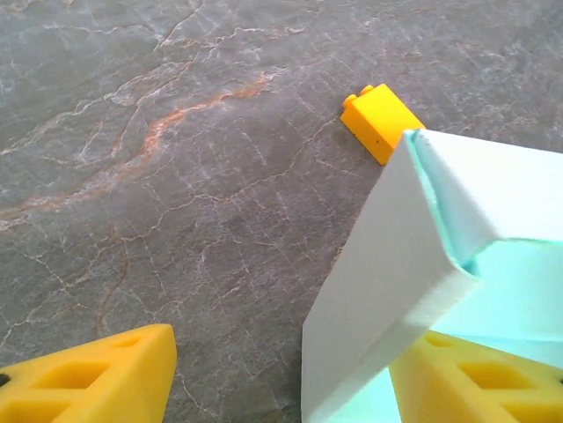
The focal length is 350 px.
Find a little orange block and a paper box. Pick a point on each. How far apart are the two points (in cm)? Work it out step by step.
Little orange block: at (376, 116), depth: about 19.4 cm
Paper box: at (452, 251), depth: about 6.0 cm
Difference in the image plane: about 6.6 cm
Depth difference = 19.4 - 6.0 = 13.4 cm
Distance = sqrt(difference in the image plane^2 + depth difference^2) = sqrt(6.6^2 + 13.4^2) = 14.9 cm
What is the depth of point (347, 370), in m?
0.093
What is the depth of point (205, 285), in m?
0.148
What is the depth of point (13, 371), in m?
0.066
